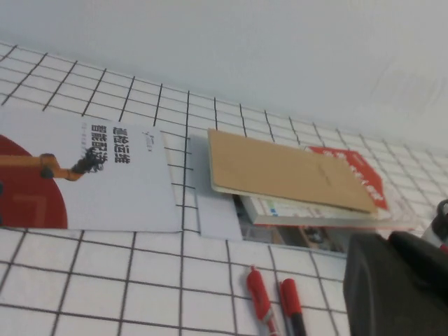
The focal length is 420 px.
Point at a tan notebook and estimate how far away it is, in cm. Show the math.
Pixel: (249, 167)
Edges: (211, 159), (368, 194)
Apparent span = √((368 − 211)² + (194 − 159)²) = 161 px
Actual span ≈ 21.6 cm
Distance = focal length × actual span ÷ apparent span = 420 × 21.6 ÷ 161 = 56.3 cm
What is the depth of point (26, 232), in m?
0.39
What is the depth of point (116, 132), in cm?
56.3
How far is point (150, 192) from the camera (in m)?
0.48
